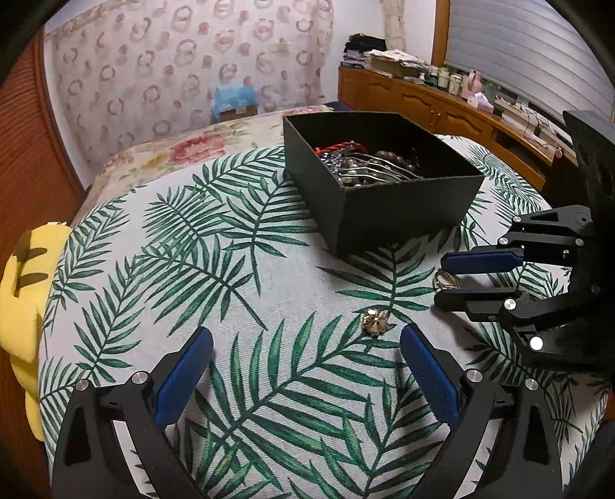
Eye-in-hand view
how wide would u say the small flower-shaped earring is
0.016 m
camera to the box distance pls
0.140 m
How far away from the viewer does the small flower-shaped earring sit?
0.126 m
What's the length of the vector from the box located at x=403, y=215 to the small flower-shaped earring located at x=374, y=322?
0.069 m
